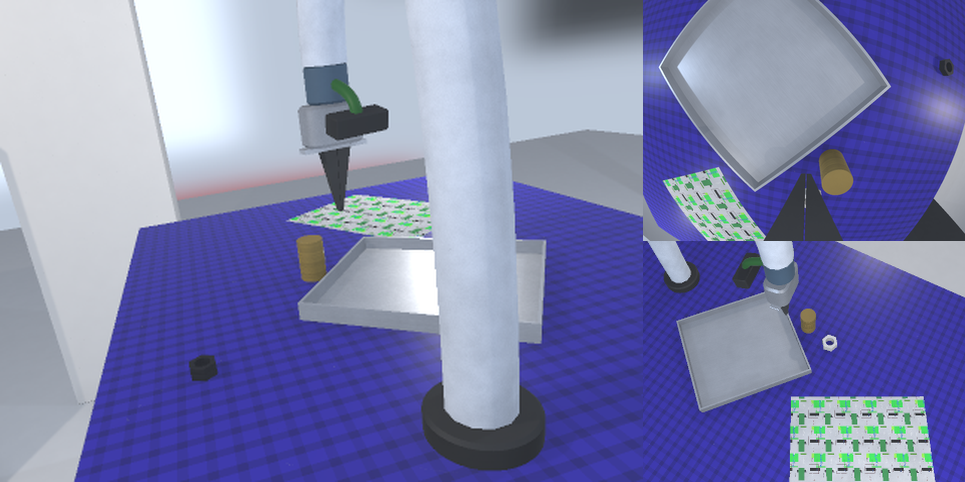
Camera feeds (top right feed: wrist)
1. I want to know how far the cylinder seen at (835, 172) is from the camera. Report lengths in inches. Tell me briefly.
The camera is separated from the cylinder seen at (835, 172) by 6.2 inches.
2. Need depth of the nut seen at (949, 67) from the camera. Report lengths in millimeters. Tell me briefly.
The distance between the lens and the nut seen at (949, 67) is 172 millimeters.
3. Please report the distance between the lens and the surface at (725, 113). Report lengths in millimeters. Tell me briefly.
Measured from the camera, the surface at (725, 113) is 204 millimeters away.
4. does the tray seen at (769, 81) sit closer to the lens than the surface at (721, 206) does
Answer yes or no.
Yes
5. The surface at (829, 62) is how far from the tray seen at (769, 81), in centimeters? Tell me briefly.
The tray seen at (769, 81) and the surface at (829, 62) are 8.0 centimeters apart.
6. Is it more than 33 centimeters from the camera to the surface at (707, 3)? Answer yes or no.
No
